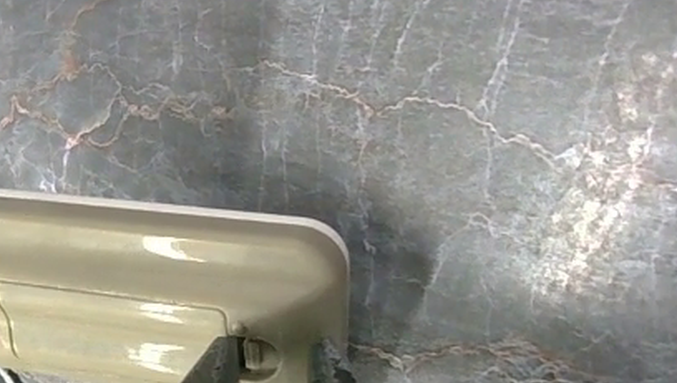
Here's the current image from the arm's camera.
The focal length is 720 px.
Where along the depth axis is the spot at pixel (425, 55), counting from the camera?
The depth is 15.5 centimeters.
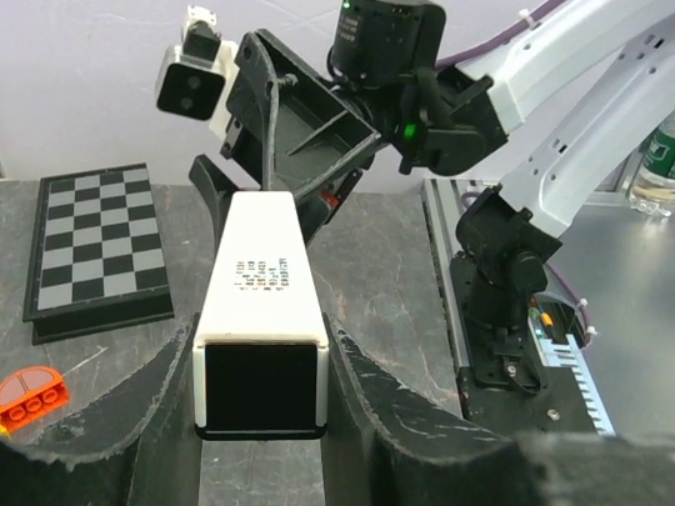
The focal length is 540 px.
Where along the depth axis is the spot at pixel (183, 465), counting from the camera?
The depth is 10.0 centimeters.
